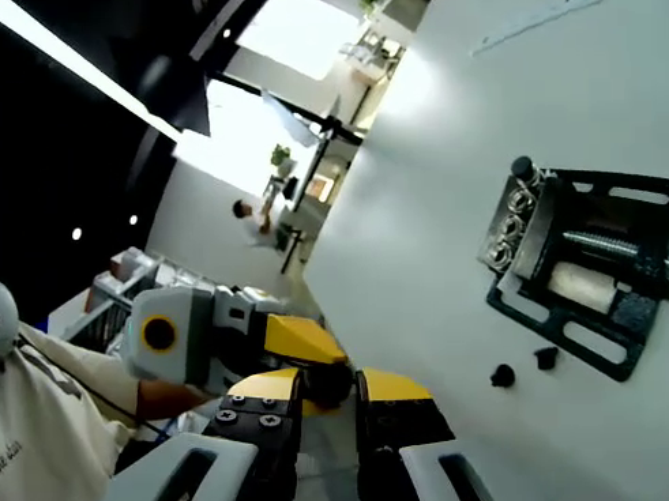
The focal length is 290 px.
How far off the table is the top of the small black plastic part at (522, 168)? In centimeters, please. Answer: Roughly 6.7 centimetres.
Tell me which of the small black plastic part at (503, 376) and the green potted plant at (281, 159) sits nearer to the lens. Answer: The small black plastic part.
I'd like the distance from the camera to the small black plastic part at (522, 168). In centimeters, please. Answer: Roughly 17.0 centimetres.
